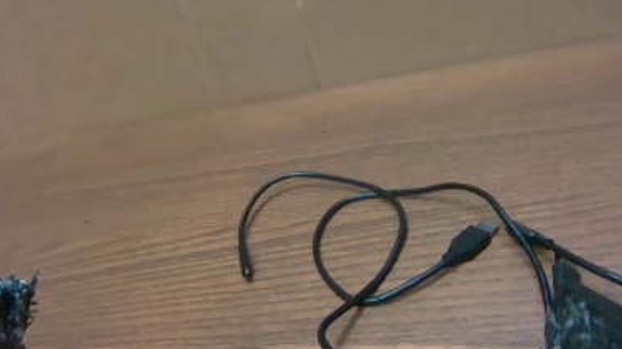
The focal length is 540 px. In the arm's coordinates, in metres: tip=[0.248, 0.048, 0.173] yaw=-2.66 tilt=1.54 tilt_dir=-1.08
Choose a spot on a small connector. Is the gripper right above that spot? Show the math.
Small connector: at (471, 239)
Where the gripper would land: below the image
Gap right in the image ≈ 0.069 m
Gap up in the image ≈ 0.206 m
Image right, in the arm's axes = (cos(yaw), sin(yaw)) = (cos(-2.66), sin(-2.66)) = (-0.886, -0.463)
Image up, in the arm's axes = (-sin(yaw), cos(yaw)) = (0.463, -0.886)
Move = gap right × image right + gap up × image up = 0.069 × (-0.886, -0.463) + 0.206 × (0.463, -0.886) = (0.034, -0.214) m
Goal = tip + move = (0.248, 0.048) + (0.034, -0.214) = (0.282, -0.166) m
Distance to move = √(0.034² + (-0.214)²) = 0.217 m
Lined up (within 0.02 m)? 0.217 ≥ 0.02, so no
